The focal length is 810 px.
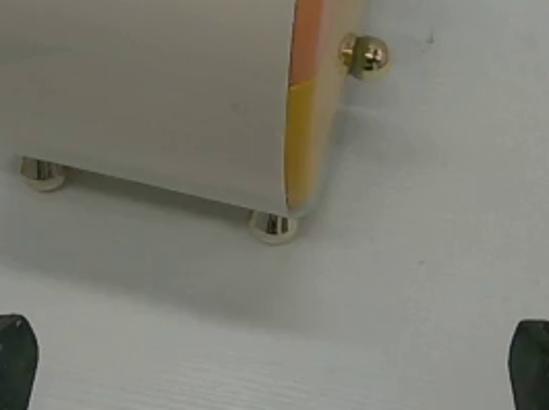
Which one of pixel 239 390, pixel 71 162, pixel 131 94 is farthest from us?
pixel 239 390

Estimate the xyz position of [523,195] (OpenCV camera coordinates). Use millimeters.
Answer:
(133, -5, 427)

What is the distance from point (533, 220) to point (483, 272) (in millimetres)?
42

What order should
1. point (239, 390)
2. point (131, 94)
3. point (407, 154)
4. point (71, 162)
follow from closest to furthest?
point (131, 94) < point (71, 162) < point (239, 390) < point (407, 154)

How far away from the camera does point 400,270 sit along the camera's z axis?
1.339 ft

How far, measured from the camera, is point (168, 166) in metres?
0.309

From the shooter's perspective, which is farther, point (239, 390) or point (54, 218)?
point (54, 218)

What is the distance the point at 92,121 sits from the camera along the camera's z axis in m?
0.292

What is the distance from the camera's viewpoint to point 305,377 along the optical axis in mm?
383

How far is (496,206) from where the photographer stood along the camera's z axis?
425 millimetres

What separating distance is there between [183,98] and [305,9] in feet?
0.180

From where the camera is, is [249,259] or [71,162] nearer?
[71,162]

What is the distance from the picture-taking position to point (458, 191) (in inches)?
16.89

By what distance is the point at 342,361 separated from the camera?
1.270ft

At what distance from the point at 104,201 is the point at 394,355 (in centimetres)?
16.9

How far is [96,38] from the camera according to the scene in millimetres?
258

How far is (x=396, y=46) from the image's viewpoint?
473 mm

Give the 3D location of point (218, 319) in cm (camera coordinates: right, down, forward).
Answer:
(-2.7, 5.7, 39.8)

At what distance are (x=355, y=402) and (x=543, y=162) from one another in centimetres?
17.0

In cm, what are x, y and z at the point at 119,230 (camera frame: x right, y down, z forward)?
(-7.9, 1.4, 42.0)

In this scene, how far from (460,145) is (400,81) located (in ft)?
0.171

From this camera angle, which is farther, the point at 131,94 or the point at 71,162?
the point at 71,162

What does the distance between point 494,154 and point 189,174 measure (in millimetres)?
198
